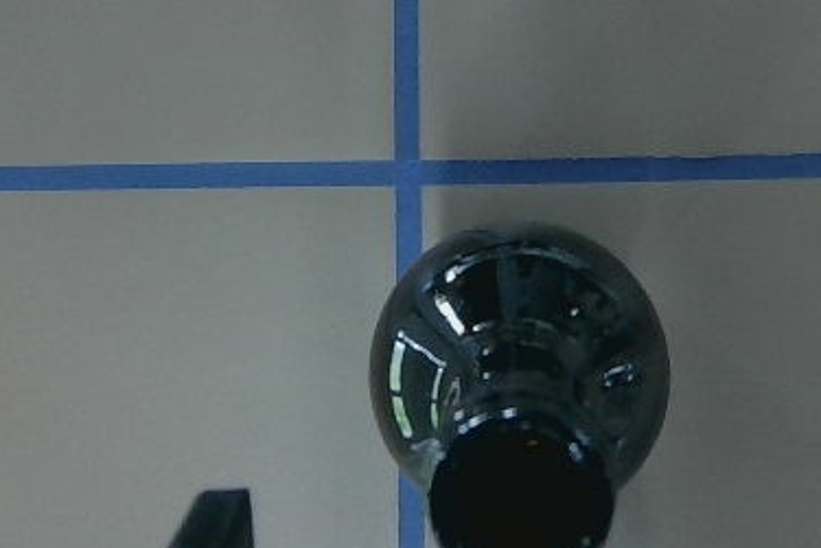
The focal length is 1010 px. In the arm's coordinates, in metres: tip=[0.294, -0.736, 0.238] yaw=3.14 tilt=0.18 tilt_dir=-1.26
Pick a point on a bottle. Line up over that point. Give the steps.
Bottle: pixel (511, 406)
Going straight down, the gripper lands at: (554, 509)
Offset right in the image: about -0.006 m
Offset up in the image: about 0.019 m
Image right, in the arm's axes = (cos(yaw), sin(yaw)) = (cos(3.14), sin(3.14)) = (-1.000, 0.002)
Image up, in the arm's axes = (-sin(yaw), cos(yaw)) = (-0.002, -1.000)
Move = offset right * image right + offset up * image up = -0.006 * (-1.000, 0.002) + 0.019 * (-0.002, -1.000) = (0.006, -0.019) m
Target = tip + move = (0.294, -0.736) + (0.006, -0.019) = (0.300, -0.755) m
Distance to move = sqrt(0.006^2 + (-0.019)^2) = 0.01992 m
Lined up to begin with (within 0.02 m)? 0.01992 < 0.02, so yes
